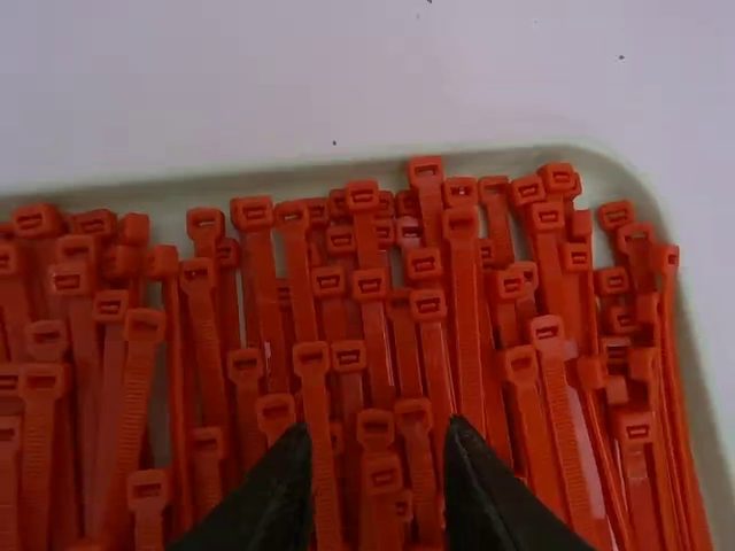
Q1. In terms of distance to the camera, which is greater: the spot at pixel (358, 133) or the spot at pixel (268, 260)?
A1. spot at pixel (358, 133)

Q2. How much farther than the spot at pixel (515, 405) is the spot at pixel (587, 177) from the camera, in cm?
A2. 2.5

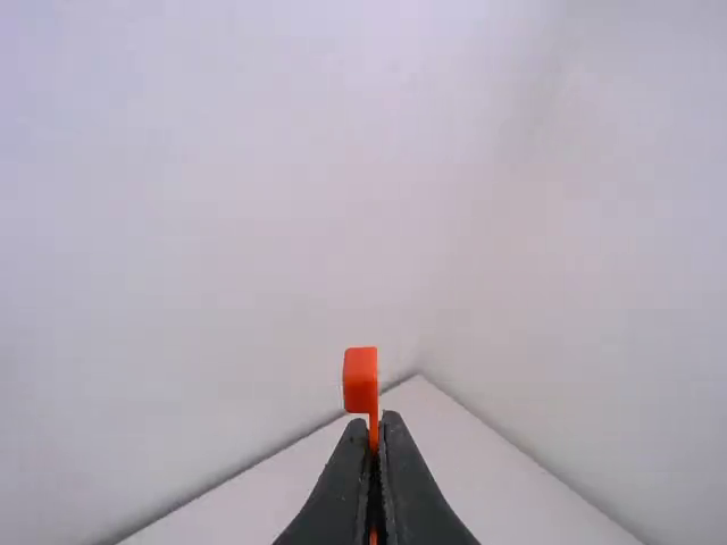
Q3. In terms of distance to the camera, which is greater: the spot at pixel (369, 370) or the spot at pixel (70, 463)?
A3. spot at pixel (70, 463)

Q4. How much farther than the spot at pixel (240, 495) is the spot at pixel (633, 394) from the camera, in cm?
A4. 23.4

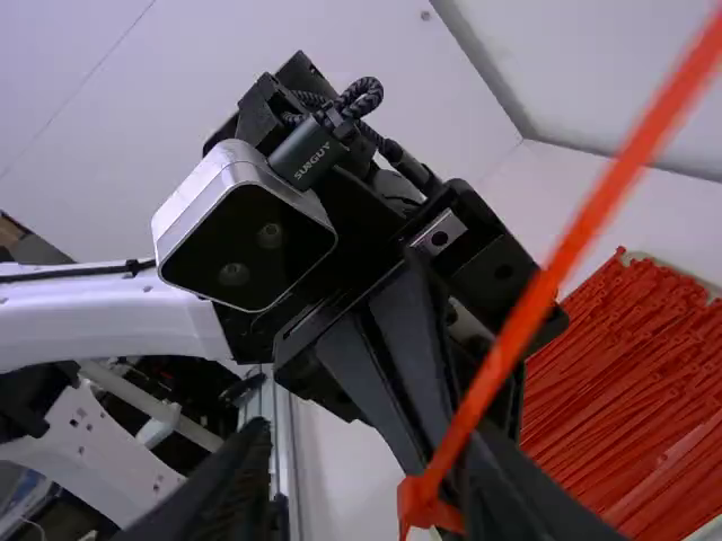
Q5. In terms of distance to the camera, which is greater: the spot at pixel (324, 138) or the spot at pixel (15, 336)?
A5. spot at pixel (15, 336)

